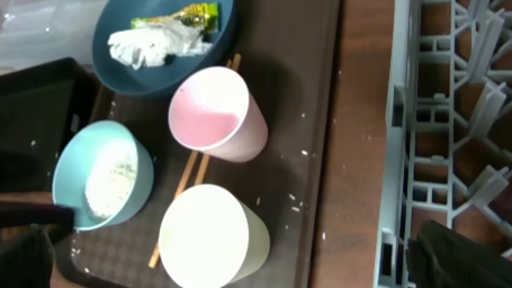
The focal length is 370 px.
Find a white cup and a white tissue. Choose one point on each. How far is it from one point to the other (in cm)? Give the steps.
White cup: pixel (214, 241), depth ≈ 27.7 cm
White tissue: pixel (142, 45), depth ≈ 44.8 cm
Offset in the image plane ≈ 20.7 cm
Depth offset = 44.8 − 27.7 = 17.1 cm
Distance = √(offset in the image plane² + depth offset²) = √(20.7² + 17.1²) = 26.8 cm
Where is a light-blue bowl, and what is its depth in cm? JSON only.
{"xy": [105, 133], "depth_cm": 42.0}
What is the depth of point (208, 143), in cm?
34.5
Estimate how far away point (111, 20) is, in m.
0.489
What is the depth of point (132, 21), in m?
0.497
